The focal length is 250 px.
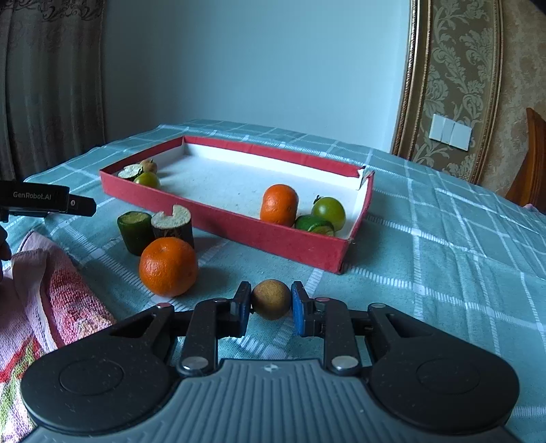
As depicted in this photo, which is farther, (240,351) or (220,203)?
(220,203)

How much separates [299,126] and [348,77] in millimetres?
256

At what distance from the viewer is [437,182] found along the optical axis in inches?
17.96

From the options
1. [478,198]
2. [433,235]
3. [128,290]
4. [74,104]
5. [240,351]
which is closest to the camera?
[240,351]

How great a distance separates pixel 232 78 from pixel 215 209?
0.797m

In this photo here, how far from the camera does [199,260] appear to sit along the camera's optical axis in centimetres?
20.9

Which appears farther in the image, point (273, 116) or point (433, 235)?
point (273, 116)

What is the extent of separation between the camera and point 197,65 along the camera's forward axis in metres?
0.797

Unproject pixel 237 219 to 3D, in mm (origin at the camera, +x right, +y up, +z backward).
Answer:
(-27, 6, -215)

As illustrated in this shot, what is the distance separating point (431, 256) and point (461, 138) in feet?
2.466

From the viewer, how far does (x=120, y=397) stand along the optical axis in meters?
0.039

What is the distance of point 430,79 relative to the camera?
0.611m

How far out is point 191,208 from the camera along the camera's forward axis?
22.9 centimetres

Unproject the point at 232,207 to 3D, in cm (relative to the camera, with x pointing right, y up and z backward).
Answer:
(-4.2, 2.3, -28.8)

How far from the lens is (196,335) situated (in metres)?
0.068

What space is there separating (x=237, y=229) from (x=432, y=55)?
2.841 feet

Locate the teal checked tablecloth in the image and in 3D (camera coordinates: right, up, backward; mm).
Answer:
[427,245], at (180, -21, -253)

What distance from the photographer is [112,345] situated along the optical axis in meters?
0.056

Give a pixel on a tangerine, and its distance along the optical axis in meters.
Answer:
[279,204], 0.230 meters
